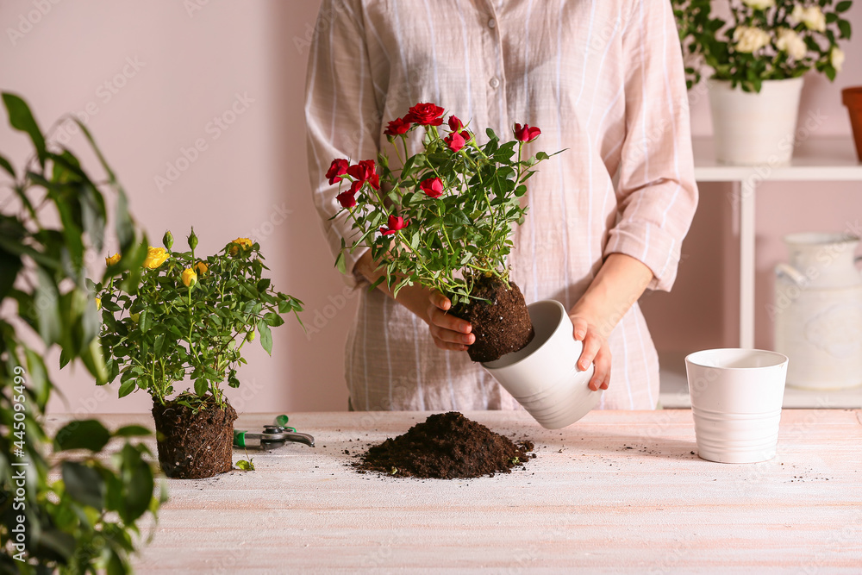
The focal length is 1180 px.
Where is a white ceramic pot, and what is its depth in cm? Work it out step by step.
Pixel: (547, 371)
Endpoints: (537, 302), (558, 428)
Size in the image = √((558 - 537)² + (428 - 302)²) = 128 px
Real size ≈ 16.0 cm
Distance from the camera = focal length · real size / size in the image = 1180 · 16.0 / 128 = 147.5 cm
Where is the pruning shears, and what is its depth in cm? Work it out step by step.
Pixel: (271, 436)
Endpoints: (234, 438), (313, 437)
Size in the image = √((313 - 234)² + (438 - 437)²) = 79 px
Real size ≈ 10.2 cm
Distance from the camera = focal length · real size / size in the image = 1180 · 10.2 / 79 = 152.4 cm
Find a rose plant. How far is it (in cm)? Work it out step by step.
Pixel: (443, 214)
Endpoints: (395, 119), (510, 350)
Size in the image = √((510 - 395)² + (350 - 119)²) = 258 px
Real size ≈ 30.4 cm
Distance from the camera = focal length · real size / size in the image = 1180 · 30.4 / 258 = 139.0 cm
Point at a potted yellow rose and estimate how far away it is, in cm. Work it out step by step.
Pixel: (190, 343)
Endpoints: (175, 476), (192, 229)
Size in the image = √((192 - 175)² + (476 - 229)²) = 248 px
Real size ≈ 29.2 cm
Distance from the camera = focal length · real size / size in the image = 1180 · 29.2 / 248 = 138.9 cm
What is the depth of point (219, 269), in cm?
140.0
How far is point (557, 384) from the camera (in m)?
1.48
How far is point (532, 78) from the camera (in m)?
1.77
